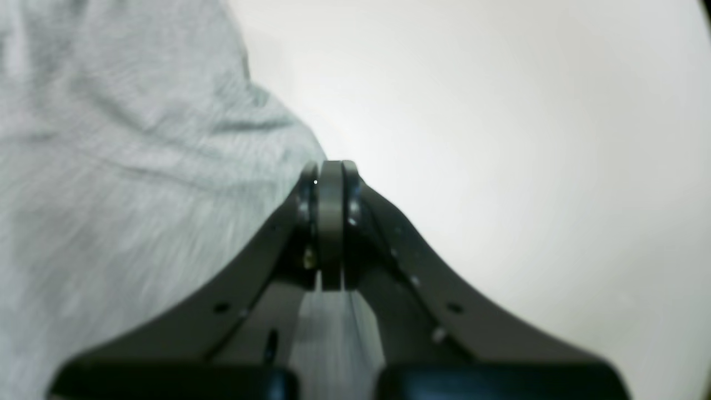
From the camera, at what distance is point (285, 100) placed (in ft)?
0.58

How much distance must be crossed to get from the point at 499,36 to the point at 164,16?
203 mm

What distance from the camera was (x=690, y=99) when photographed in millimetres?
211

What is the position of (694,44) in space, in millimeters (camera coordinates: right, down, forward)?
(244, -112, 214)

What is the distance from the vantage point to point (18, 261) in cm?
14.7

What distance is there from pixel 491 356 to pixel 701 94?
0.30m

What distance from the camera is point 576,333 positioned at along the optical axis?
0.19 meters

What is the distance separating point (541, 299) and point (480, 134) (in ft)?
0.36

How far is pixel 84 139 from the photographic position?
155mm

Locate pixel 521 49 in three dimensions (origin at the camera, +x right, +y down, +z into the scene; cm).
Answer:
(10.8, -9.9, 19.8)

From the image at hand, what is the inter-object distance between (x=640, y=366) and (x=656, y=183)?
12.2 cm

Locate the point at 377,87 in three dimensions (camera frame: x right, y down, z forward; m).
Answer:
(0.013, -0.069, 0.185)

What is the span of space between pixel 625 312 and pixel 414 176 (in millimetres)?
165

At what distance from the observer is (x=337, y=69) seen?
183 mm

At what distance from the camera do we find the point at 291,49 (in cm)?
18.0

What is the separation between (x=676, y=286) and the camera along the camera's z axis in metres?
0.20

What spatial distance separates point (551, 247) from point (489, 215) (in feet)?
0.15

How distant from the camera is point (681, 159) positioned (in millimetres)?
207
